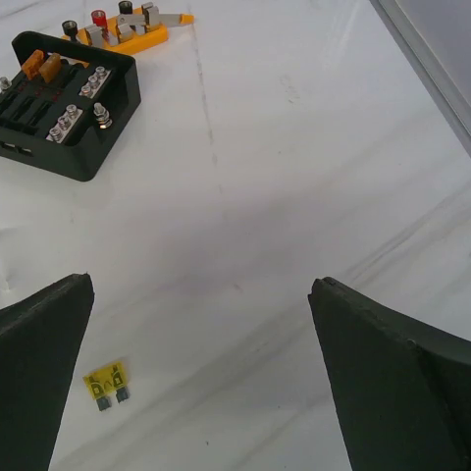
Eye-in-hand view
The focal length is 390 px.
Want to know: the fuse box at (49, 103) or the orange fuse strip at (124, 29), nearer the gripper tips?

fuse box

